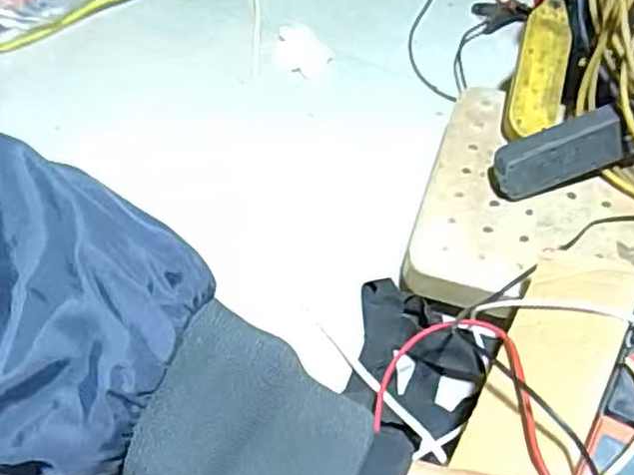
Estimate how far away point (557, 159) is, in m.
0.798
